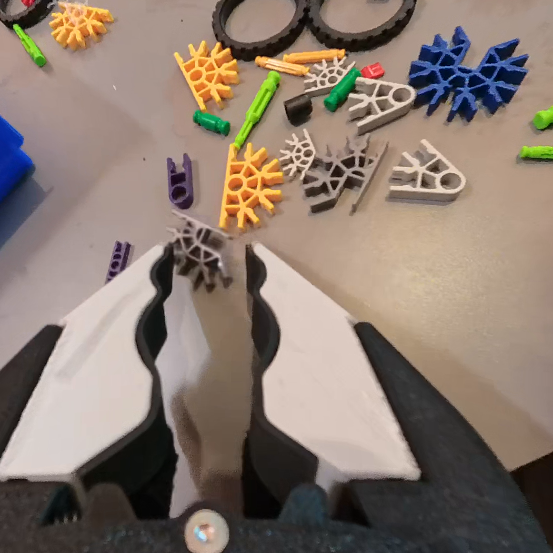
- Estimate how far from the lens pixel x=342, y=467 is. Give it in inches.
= 2.6
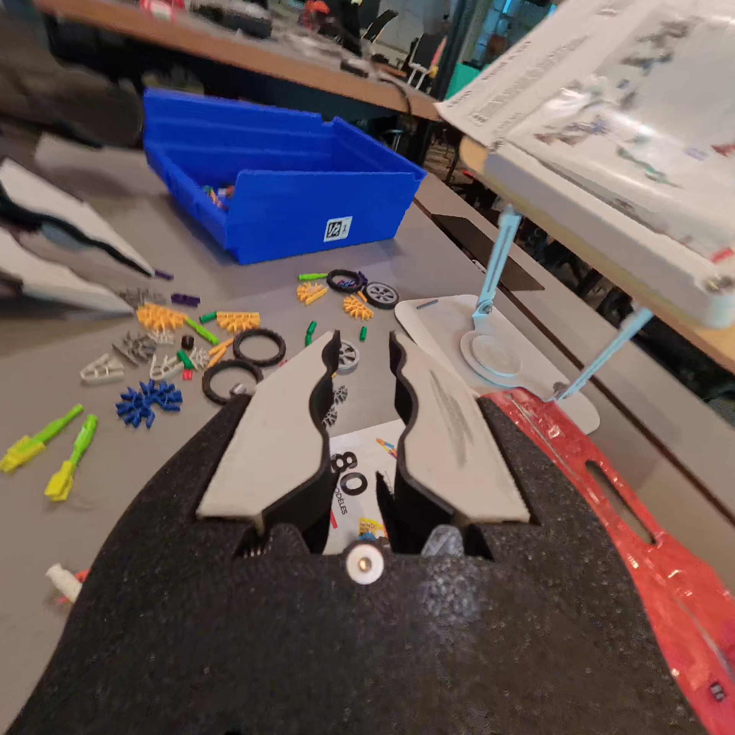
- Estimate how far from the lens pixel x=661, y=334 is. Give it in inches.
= 42.7
